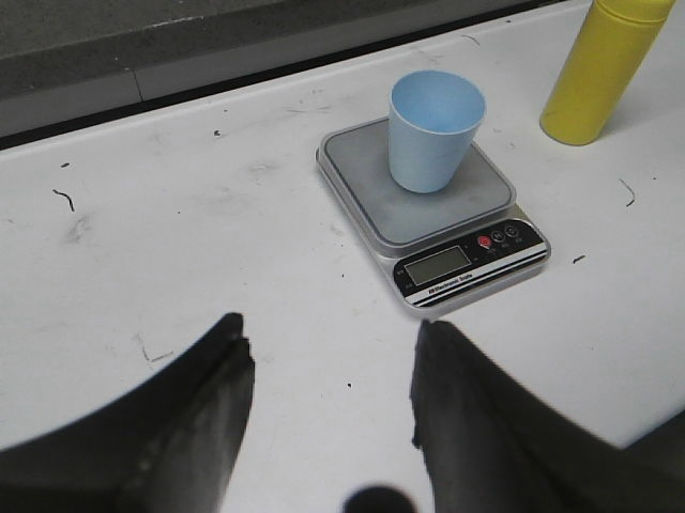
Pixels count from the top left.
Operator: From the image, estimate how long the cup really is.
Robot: 9.9 centimetres
